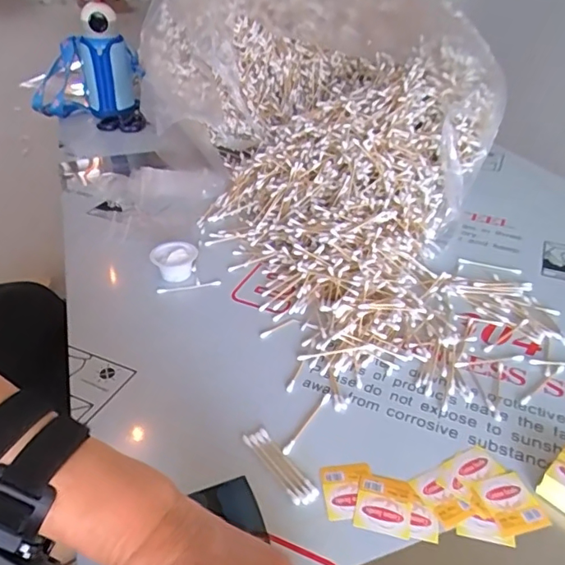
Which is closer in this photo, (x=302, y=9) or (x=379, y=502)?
(x=379, y=502)

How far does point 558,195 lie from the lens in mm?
817

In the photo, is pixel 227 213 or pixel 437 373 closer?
pixel 437 373

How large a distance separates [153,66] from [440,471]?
0.804m

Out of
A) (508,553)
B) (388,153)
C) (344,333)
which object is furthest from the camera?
(388,153)

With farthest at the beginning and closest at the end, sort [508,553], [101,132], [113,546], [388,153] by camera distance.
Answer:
[101,132], [388,153], [508,553], [113,546]

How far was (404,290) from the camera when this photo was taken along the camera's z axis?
1.826ft

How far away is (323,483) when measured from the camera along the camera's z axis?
0.388 meters

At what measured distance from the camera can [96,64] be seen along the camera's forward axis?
1.012 m

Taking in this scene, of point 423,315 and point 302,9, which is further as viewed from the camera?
point 302,9

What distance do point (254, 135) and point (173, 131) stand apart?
149mm

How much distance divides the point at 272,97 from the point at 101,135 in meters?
0.391

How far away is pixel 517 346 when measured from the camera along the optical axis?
0.513 m

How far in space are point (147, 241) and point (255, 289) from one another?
0.163m

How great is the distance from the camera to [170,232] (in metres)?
0.685

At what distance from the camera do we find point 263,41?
821 millimetres

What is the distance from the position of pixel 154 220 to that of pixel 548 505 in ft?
1.835

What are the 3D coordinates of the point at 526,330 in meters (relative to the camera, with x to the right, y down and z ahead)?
(0.253, 0.050, 0.525)

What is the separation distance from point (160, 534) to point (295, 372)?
234 mm

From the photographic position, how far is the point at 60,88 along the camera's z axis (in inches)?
41.00

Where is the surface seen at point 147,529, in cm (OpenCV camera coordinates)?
(-7.1, 13.0, 26.6)

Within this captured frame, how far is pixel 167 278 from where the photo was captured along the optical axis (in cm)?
58.7

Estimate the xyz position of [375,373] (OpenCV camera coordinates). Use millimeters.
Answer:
(88, 86, 480)
